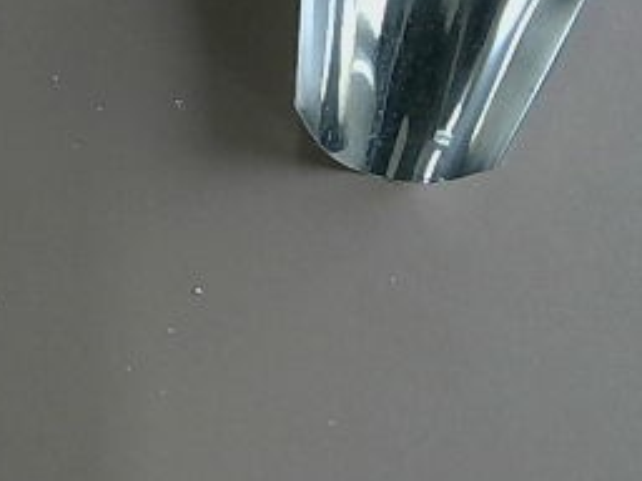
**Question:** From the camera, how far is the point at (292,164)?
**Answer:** 39.1 centimeters.

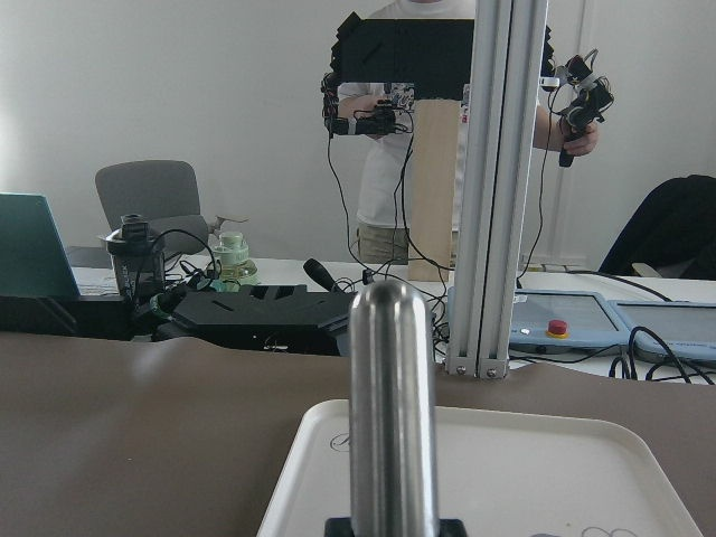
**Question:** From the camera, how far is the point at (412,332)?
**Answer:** 11.9 centimeters.

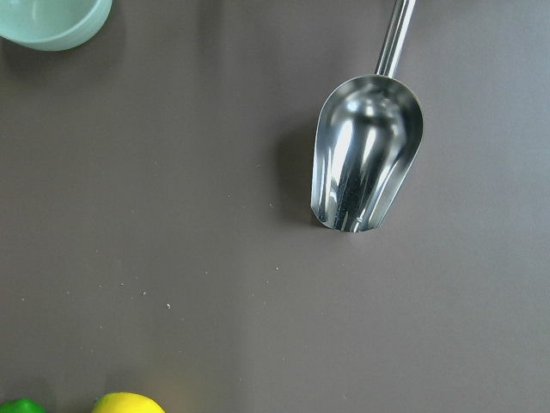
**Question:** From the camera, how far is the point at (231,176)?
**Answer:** 40.3 centimeters.

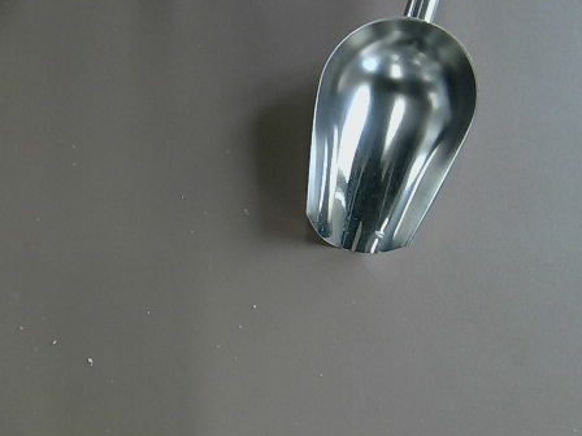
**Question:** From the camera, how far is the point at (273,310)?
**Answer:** 39.4 centimeters.

